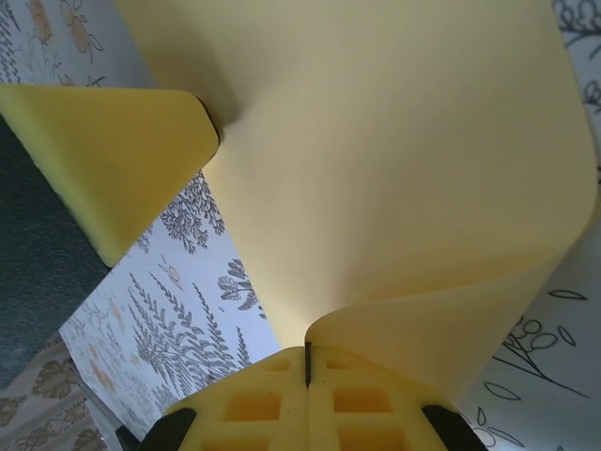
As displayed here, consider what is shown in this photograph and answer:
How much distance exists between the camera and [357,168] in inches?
3.08

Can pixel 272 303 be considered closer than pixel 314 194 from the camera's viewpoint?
No

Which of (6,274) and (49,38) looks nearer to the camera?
(6,274)

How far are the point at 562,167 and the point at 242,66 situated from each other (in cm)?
7.1

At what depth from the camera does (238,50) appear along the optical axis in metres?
0.09

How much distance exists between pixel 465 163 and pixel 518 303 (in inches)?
1.06

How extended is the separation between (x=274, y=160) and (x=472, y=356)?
64 mm

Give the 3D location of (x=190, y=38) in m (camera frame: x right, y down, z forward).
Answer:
(-0.031, -0.050, 0.098)

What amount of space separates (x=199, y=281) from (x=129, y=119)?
88 mm

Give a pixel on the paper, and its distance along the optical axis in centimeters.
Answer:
(404,169), 7.1 centimeters

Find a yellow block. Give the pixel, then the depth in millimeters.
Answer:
(113, 160), 69 millimeters

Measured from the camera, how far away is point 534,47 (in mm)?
51

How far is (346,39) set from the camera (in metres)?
0.07

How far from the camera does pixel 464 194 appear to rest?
2.56 inches

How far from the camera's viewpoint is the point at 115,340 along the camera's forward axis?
29.7 cm

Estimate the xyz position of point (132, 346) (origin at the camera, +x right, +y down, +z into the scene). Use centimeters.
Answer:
(-12.3, 8.7, 26.3)

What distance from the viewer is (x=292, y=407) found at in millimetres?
63

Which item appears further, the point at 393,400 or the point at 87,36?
the point at 87,36

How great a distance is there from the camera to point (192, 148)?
84 mm
